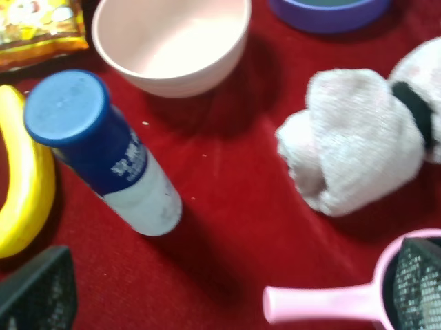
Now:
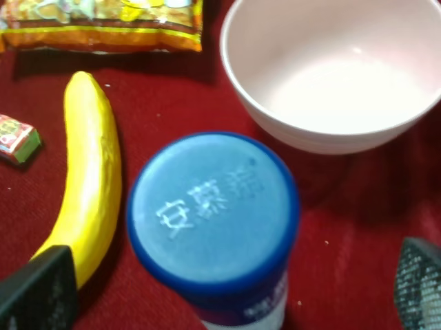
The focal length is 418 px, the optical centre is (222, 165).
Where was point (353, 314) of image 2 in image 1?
[228, 194]
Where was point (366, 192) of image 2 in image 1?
[226, 116]
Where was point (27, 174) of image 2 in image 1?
out of view
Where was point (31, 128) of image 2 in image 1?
out of view
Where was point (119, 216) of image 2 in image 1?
[56, 179]
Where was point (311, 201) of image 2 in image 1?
[190, 132]
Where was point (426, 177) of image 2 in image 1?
[264, 95]
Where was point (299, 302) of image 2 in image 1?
[192, 198]
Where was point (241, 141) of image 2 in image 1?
[75, 72]
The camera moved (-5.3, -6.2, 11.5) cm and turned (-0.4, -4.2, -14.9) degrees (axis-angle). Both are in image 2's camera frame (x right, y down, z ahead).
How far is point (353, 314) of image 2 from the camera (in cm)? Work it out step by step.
In image 1: (228, 194)
Lens distortion: small
With the camera's turn undone = (228, 194) rotated by (0.4, 4.2, 14.9) degrees = (251, 196)
Disparity in y = 196 - 314 = -118 px
Pixels from centre = 196 - 165 = 31 px
Depth = (focal length · move down - pixels from centre · move ahead) / disparity = (418 · (-6.2) - 31 · 11.5) / (-118) = (-2591.6 - 356.5) / (-118) = -2948.1 / (-118) = 25.0 cm
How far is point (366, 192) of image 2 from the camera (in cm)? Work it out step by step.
In image 1: (226, 116)
Lens distortion: small
With the camera's turn undone = (226, 116) rotated by (0.4, 4.2, 14.9) degrees = (269, 120)
Disparity in x = 269 - 366 = -97 px
Pixels from centre = 269 - 222 = 47 px
Depth = (focal length · move right - pixels from centre · move ahead) / disparity = (418 · (-5.3) - 47 · 11.5) / (-97) = (-2215.4 - 540.5) / (-97) = -2755.9 / (-97) = 28.4 cm
